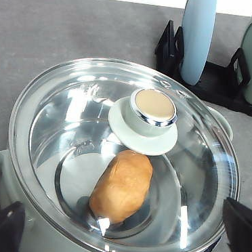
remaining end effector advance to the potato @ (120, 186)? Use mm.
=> 180 millimetres
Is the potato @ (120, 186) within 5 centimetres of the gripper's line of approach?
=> nope
